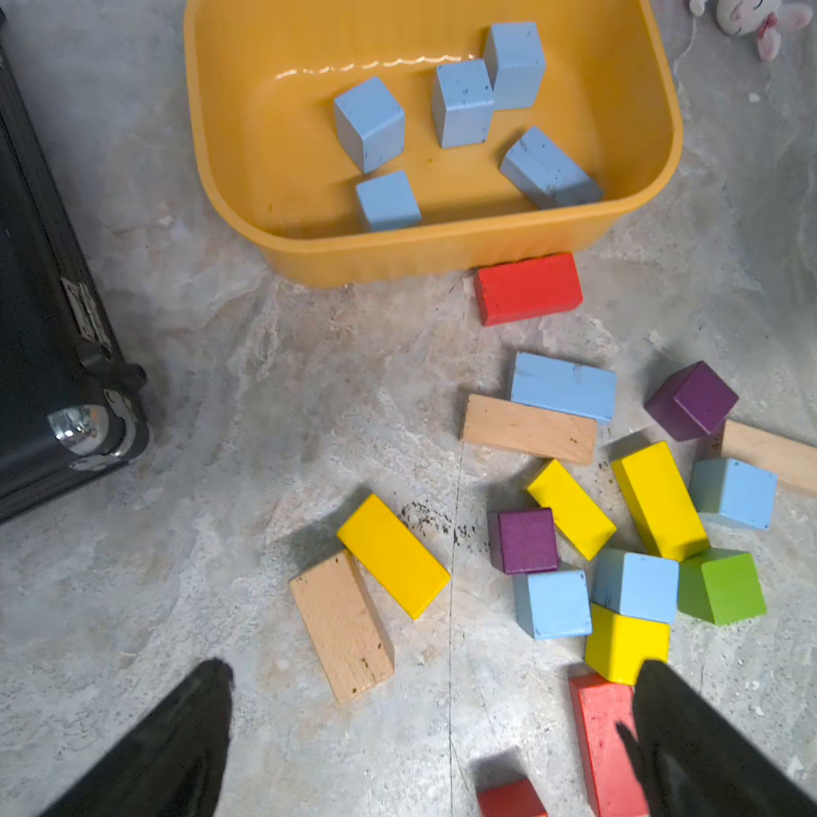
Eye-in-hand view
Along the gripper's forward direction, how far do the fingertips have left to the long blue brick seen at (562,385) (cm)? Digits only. 18.1
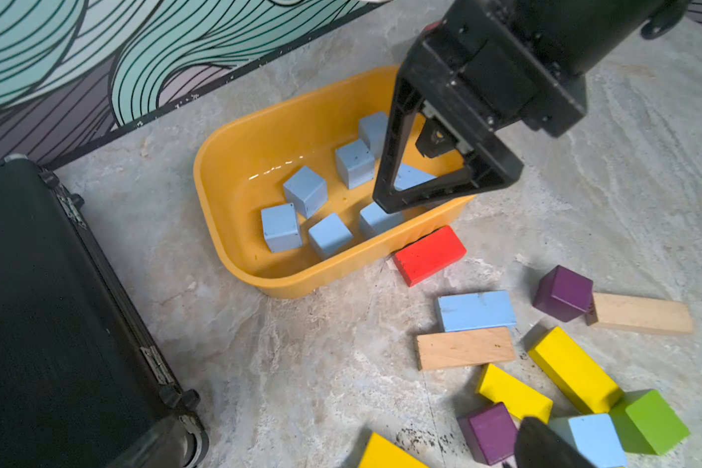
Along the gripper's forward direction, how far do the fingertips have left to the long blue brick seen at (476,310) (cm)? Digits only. 16.3
